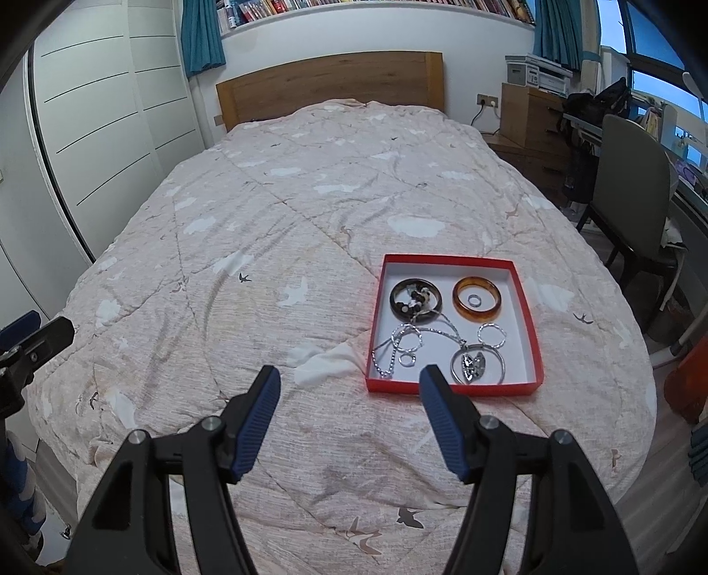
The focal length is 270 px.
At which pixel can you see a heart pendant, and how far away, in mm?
(474, 366), 300 mm

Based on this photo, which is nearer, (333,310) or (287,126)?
(333,310)

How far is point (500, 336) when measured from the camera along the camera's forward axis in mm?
321

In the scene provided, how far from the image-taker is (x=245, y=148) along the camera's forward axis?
1118 millimetres

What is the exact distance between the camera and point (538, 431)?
0.22 m

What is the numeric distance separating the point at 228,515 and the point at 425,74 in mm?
2000

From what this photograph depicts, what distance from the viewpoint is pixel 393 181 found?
68.2 cm

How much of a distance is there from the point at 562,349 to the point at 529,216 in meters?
0.33

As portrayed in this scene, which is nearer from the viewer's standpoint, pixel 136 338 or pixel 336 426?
pixel 336 426

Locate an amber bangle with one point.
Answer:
[476,299]

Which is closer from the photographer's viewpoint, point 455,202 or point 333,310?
point 333,310

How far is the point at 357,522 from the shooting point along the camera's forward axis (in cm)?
19.8

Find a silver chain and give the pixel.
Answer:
[388, 354]

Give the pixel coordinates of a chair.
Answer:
(632,177)

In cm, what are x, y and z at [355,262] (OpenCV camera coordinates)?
(0.9, -5.8, 44.6)

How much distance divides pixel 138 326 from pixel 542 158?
207.8cm

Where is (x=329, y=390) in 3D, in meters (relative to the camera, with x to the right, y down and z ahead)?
(-0.024, 0.105, 0.297)

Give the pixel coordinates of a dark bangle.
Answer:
(416, 299)

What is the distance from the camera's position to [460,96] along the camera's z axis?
4.526 feet

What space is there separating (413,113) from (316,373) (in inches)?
55.19

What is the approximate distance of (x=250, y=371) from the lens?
1.072ft

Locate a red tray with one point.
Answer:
[455,389]

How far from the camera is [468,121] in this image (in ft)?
4.96
